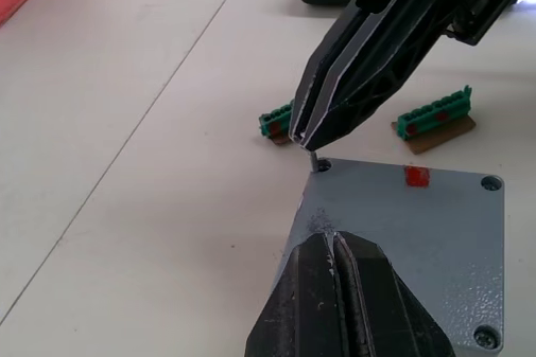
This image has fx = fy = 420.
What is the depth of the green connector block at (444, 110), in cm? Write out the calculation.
Physical size ~ 4.8 cm
Opposite edges: (397, 131), (470, 99)
Size in pixels = sqrt((470 - 397)**2 + (131 - 99)**2) = 80 px
Distance from the camera = focal length * physical size / size in pixels = 420 * 4.8 / 80 = 25.2 cm
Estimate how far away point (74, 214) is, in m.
0.263
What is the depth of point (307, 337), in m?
0.062
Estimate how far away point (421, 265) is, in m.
0.145
